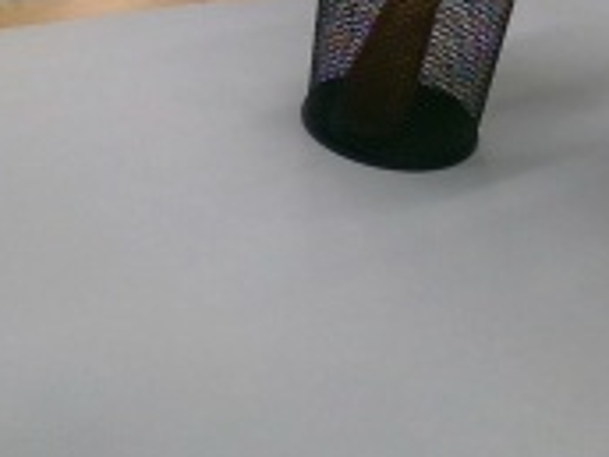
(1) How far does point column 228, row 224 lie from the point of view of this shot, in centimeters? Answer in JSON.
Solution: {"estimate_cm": 28.9}
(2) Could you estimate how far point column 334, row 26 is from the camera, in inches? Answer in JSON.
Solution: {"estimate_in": 12.5}
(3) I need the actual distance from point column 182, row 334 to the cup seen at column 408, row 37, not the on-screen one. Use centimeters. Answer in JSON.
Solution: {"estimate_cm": 14.8}
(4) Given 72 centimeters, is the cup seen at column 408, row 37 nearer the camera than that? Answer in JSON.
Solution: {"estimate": true}
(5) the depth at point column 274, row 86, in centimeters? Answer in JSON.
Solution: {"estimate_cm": 38.7}
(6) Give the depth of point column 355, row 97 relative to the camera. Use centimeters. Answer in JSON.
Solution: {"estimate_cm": 32.5}
